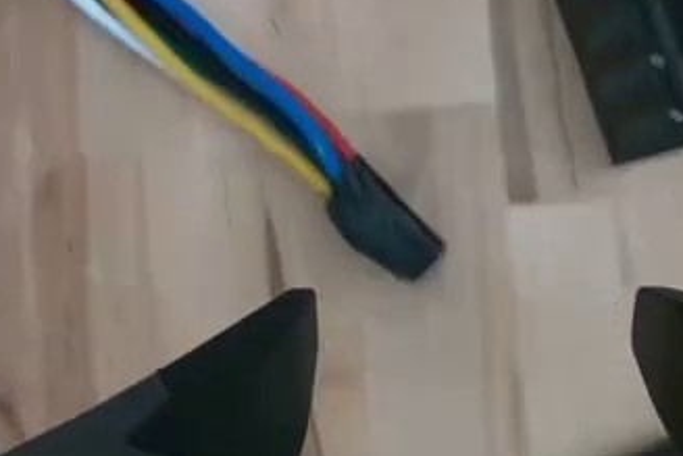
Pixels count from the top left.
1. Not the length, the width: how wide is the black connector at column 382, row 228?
About 1.9 cm, judging by the image.
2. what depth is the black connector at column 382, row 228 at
About 18.8 cm.
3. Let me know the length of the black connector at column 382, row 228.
close to 3.5 cm
